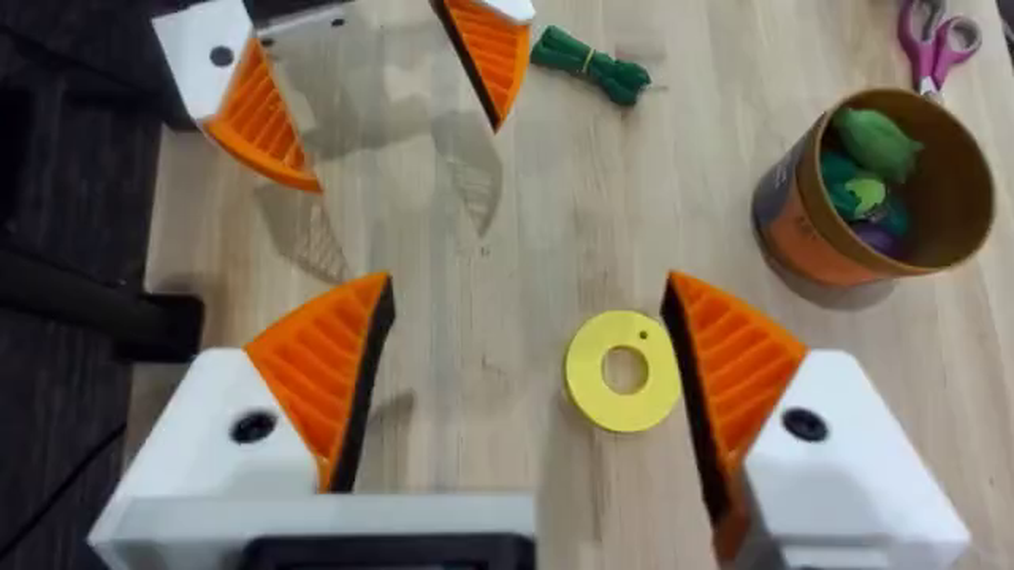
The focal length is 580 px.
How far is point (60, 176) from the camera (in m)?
1.291
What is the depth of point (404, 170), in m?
0.457
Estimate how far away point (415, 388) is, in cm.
41.7
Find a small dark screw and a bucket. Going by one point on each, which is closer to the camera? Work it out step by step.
Small dark screw: at (804, 425), depth ≈ 12.0 cm
Bucket: at (945, 195), depth ≈ 44.6 cm
Depths: 12.0 < 44.6
Answer: small dark screw
